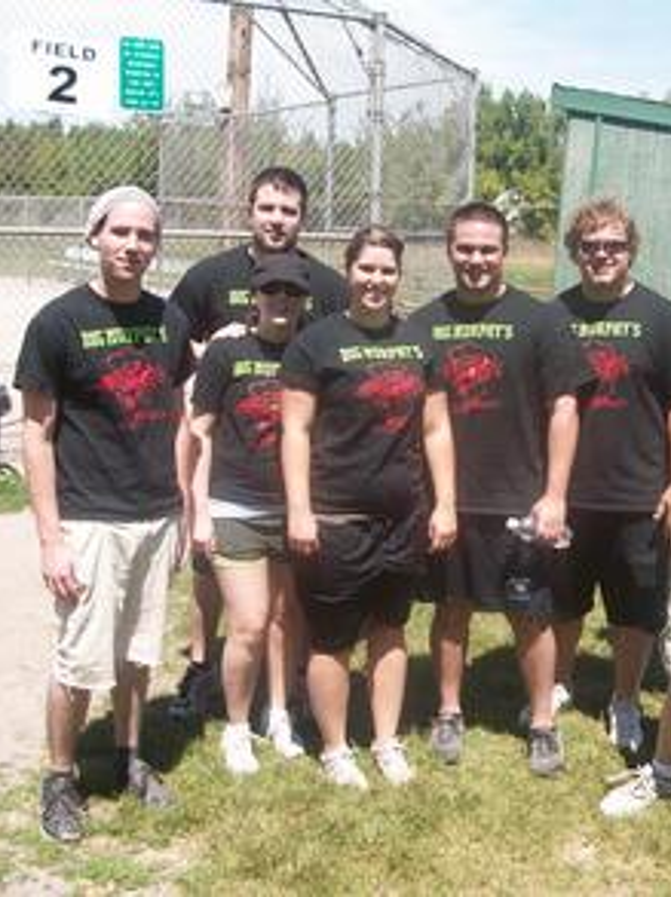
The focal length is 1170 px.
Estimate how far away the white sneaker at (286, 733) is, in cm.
382.9
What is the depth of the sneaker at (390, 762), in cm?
366.0
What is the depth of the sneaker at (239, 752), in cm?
373.5
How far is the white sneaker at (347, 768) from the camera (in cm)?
362.1
